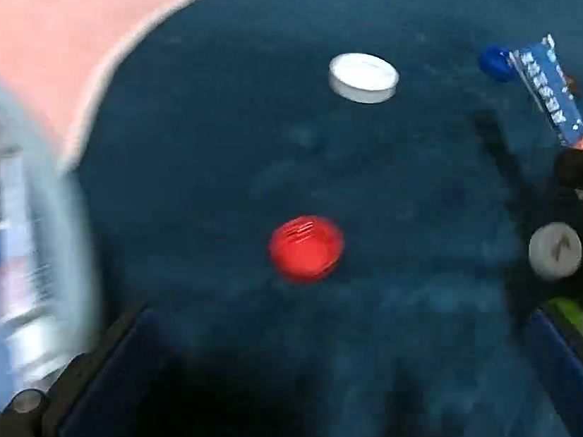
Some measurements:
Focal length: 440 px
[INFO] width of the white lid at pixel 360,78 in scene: 39 millimeters
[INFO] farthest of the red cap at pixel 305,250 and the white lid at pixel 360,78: the white lid
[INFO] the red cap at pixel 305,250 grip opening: 31 millimeters
